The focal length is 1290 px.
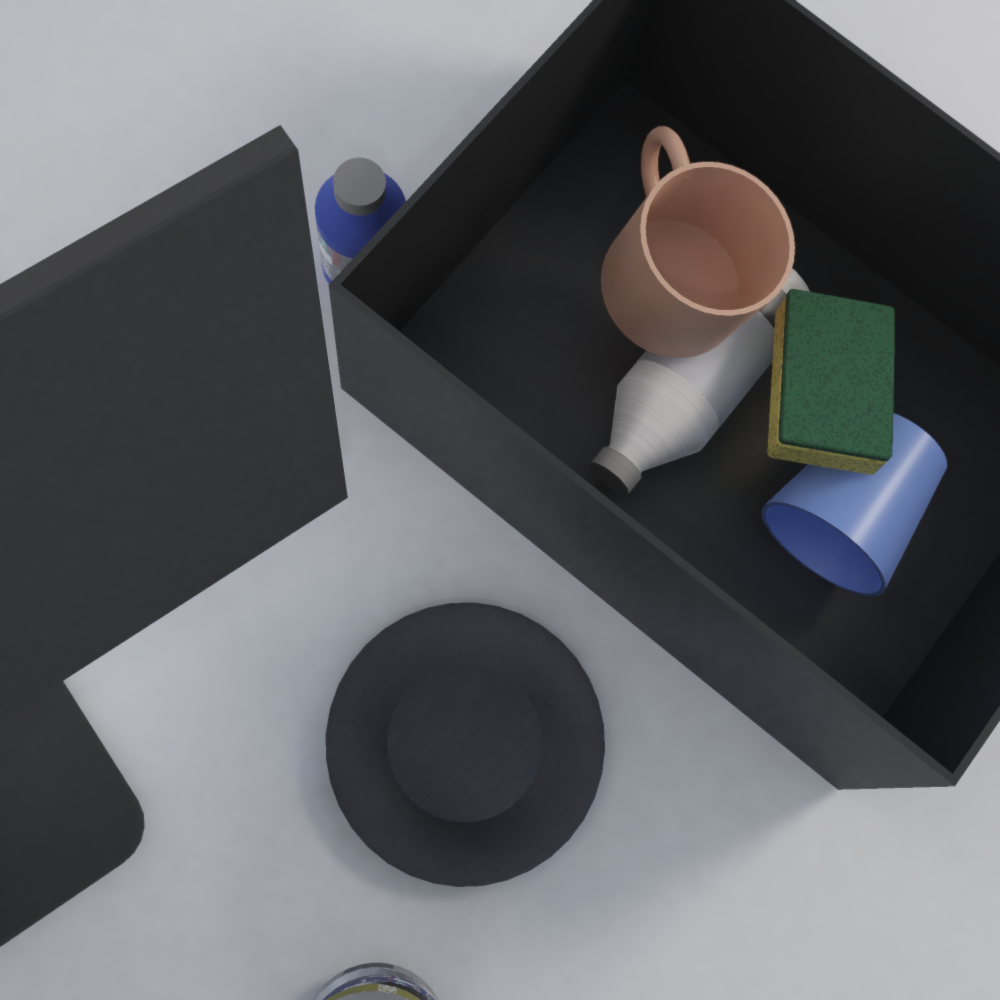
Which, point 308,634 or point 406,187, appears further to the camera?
point 406,187

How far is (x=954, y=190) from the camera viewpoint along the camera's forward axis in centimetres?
75.3

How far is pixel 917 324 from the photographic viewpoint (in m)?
0.866

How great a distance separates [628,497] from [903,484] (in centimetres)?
16.9

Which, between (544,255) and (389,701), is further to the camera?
(544,255)

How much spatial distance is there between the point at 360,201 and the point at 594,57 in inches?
6.88

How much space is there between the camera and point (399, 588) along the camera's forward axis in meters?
0.799

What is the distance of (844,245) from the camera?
2.860 feet

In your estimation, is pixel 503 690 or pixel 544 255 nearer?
pixel 503 690

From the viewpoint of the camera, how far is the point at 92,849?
74.0 centimetres

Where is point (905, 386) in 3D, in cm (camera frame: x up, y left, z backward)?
(7.5, -26.9, -85.5)

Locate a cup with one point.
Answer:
[858,513]

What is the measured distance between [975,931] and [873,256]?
0.434 metres

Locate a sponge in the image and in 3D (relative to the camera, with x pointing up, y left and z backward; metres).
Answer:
(832, 382), at (0.068, -0.192, -0.743)

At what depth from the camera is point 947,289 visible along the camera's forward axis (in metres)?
0.834

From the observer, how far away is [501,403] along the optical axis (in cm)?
82.9

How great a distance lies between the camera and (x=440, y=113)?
87.6cm

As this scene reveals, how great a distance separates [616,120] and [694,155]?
59 millimetres

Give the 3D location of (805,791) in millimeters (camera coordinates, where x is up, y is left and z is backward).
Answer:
(-179, -188, -791)
